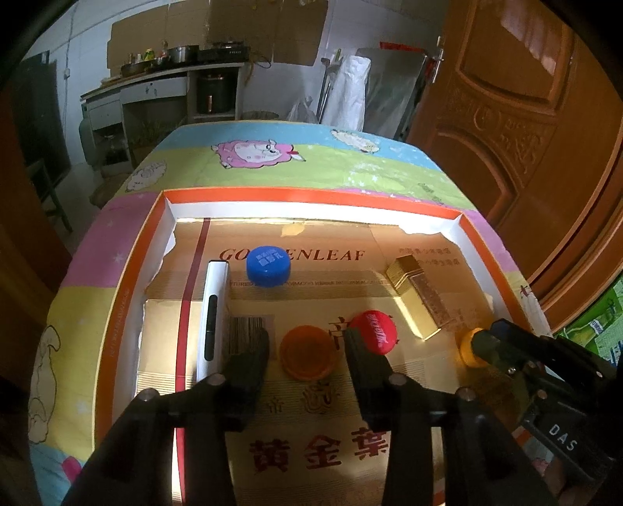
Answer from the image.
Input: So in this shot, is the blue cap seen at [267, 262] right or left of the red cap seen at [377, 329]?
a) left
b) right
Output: a)
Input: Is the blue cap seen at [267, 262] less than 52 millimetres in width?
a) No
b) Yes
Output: b)
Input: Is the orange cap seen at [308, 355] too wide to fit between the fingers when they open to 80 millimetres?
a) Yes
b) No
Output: b)
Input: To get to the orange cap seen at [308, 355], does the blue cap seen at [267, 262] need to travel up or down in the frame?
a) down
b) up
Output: a)
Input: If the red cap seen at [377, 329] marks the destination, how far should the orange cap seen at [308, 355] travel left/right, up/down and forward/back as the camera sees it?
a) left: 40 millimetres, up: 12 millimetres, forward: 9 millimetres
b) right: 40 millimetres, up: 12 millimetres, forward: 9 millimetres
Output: b)
